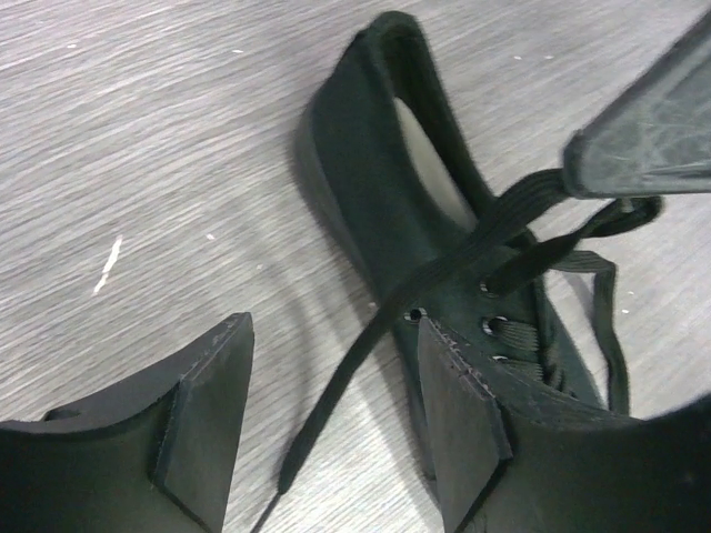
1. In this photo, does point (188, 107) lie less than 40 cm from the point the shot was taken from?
Yes
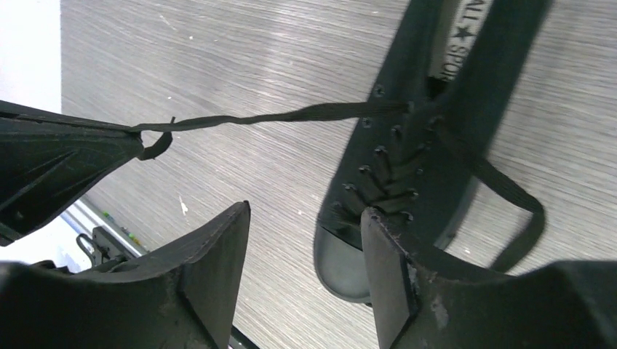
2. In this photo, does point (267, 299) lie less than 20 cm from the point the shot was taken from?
No
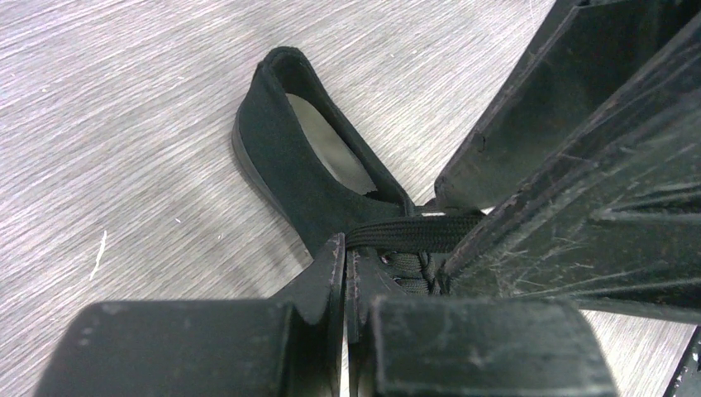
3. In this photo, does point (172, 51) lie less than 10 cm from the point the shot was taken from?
No
